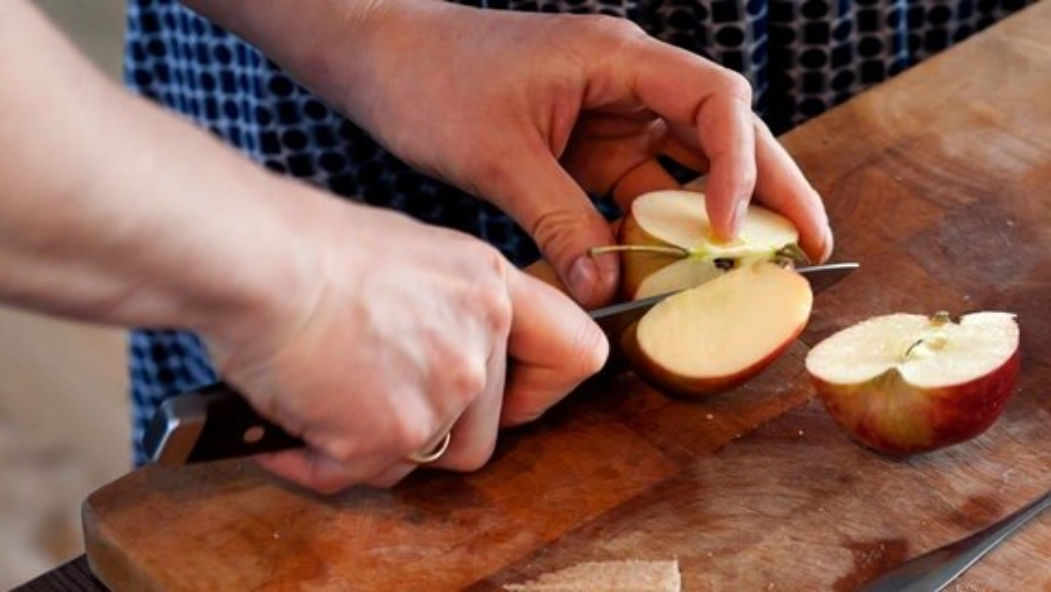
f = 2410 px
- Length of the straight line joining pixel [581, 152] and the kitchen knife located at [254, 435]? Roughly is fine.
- I get 23cm.
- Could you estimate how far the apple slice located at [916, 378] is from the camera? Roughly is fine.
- Around 86cm.
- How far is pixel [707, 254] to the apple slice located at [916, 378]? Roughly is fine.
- Around 9cm, point to point.
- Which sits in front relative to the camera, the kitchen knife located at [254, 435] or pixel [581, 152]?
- The kitchen knife located at [254, 435] is the nearer one.
